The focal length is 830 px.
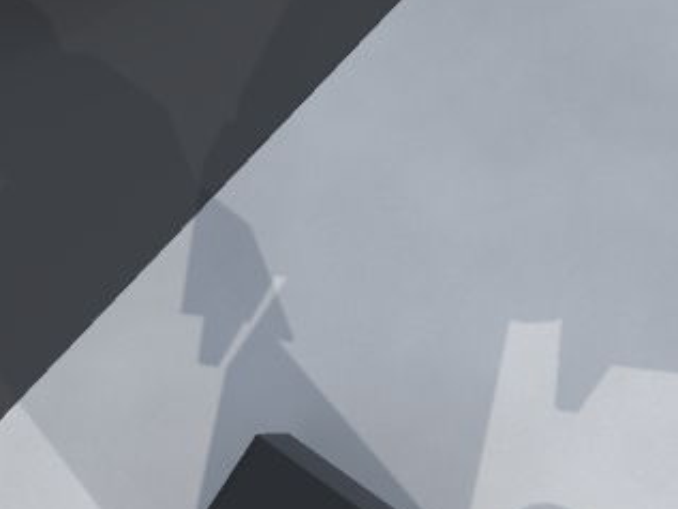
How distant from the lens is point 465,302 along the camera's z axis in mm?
184

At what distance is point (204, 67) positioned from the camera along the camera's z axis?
0.201 metres

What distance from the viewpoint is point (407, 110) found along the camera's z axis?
0.638 feet

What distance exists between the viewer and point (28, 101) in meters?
0.203

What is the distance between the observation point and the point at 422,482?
178 millimetres

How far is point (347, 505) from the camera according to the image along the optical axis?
13.8 centimetres

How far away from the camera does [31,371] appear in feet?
0.620
